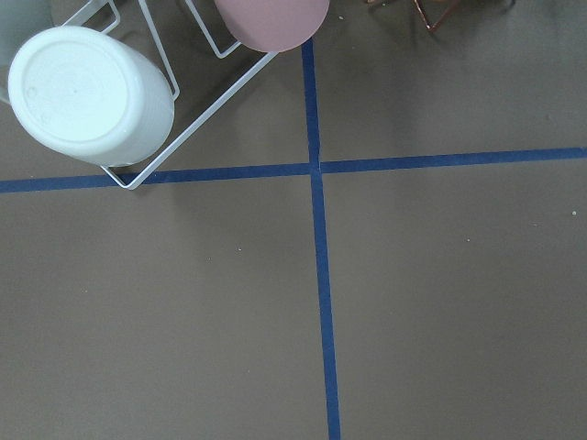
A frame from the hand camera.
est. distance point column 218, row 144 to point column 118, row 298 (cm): 15.1
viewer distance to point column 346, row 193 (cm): 35.8
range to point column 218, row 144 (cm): 35.5
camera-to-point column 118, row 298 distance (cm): 35.1
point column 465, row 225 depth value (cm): 36.2
